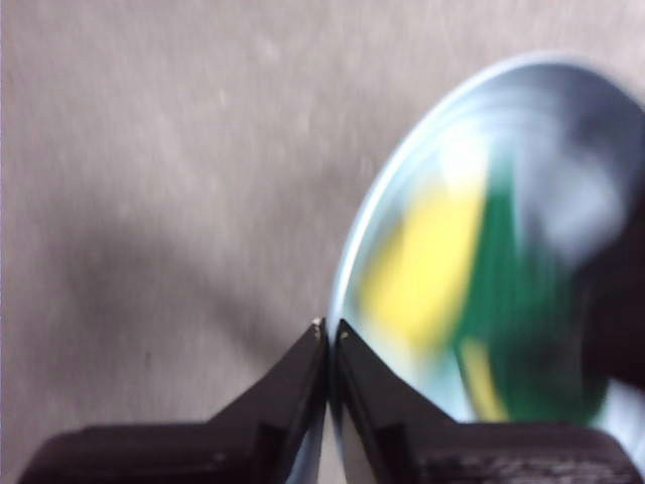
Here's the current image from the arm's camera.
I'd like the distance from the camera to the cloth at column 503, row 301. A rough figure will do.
roughly 18cm
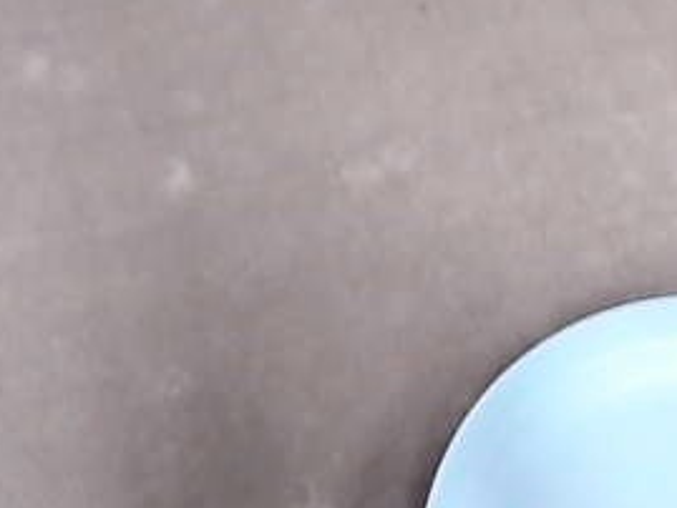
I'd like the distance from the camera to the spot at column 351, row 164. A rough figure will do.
roughly 45cm
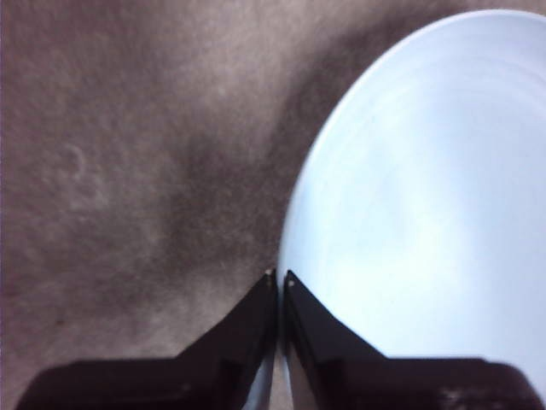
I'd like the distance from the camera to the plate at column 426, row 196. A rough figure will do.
roughly 16cm
